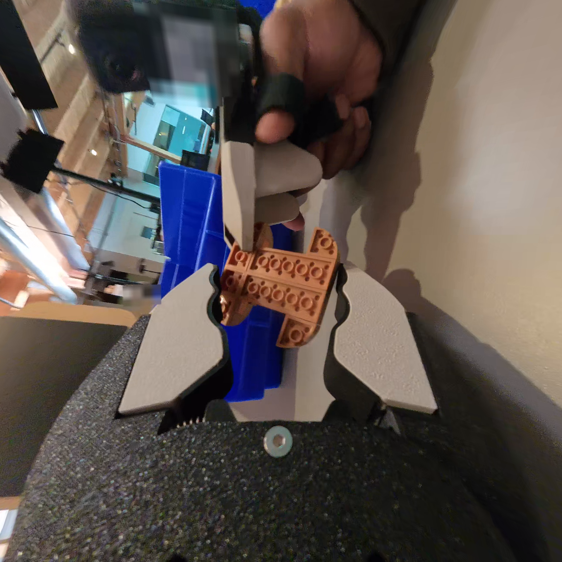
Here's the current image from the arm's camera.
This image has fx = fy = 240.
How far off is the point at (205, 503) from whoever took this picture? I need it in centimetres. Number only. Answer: 4.2
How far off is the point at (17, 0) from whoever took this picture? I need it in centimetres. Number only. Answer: 315.7
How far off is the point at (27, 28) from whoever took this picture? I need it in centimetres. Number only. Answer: 330.3
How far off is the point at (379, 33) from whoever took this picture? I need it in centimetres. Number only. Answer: 15.4
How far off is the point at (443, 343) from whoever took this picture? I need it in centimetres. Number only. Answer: 11.5
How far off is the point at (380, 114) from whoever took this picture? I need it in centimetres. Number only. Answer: 19.1
